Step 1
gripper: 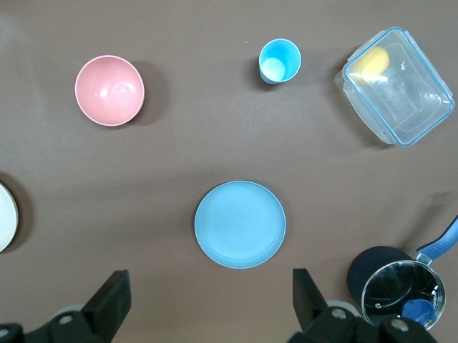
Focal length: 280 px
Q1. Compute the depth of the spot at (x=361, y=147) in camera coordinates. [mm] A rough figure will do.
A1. 600 mm

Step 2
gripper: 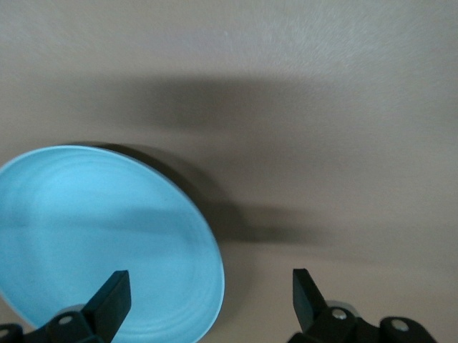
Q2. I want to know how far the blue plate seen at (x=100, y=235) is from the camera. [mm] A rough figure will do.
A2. 228 mm

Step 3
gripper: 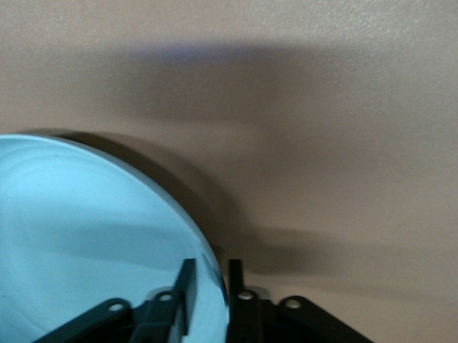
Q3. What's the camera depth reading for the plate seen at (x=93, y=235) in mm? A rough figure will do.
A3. 172 mm

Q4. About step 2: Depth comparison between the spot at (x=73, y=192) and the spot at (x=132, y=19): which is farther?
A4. the spot at (x=73, y=192)

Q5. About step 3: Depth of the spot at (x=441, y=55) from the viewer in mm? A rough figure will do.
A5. 108 mm

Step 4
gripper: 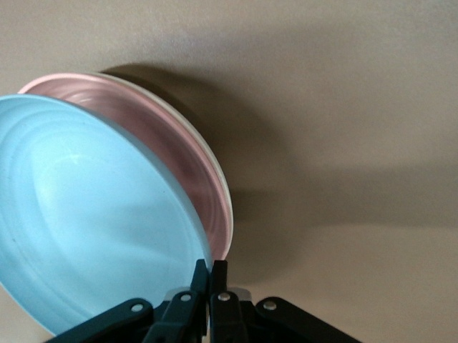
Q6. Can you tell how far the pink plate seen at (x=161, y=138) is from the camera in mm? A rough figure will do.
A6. 183 mm

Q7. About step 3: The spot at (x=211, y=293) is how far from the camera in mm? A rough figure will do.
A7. 166 mm

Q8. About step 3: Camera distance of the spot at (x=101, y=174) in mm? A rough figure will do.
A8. 153 mm

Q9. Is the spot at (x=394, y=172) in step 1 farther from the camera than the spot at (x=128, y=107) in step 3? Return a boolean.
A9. true

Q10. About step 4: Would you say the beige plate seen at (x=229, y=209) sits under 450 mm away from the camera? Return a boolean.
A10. true

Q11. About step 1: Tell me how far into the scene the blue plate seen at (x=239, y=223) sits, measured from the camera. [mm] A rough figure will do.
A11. 621 mm

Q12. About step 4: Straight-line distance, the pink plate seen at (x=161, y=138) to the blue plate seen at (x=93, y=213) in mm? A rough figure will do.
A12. 71 mm

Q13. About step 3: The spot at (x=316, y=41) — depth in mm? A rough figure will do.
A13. 114 mm

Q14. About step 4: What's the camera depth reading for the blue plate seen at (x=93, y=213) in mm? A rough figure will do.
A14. 191 mm

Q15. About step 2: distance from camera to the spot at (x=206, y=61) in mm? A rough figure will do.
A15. 175 mm

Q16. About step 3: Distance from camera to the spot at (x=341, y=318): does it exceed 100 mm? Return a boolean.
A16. true

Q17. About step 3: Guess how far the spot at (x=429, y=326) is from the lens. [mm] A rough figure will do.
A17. 159 mm

